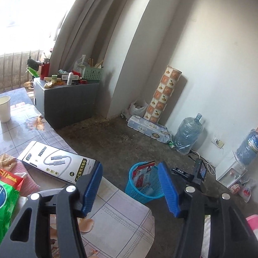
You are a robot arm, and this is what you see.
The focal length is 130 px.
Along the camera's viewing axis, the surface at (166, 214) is 71 centimeters out.
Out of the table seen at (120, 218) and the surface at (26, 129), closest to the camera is the table seen at (120, 218).
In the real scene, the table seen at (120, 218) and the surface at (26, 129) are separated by 40 centimeters, point to point.
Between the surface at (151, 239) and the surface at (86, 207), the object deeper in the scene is the surface at (151, 239).
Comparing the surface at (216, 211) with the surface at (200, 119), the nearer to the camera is the surface at (216, 211).
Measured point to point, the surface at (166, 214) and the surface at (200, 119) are 115 centimeters apart.
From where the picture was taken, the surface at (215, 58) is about 105 centimeters away.
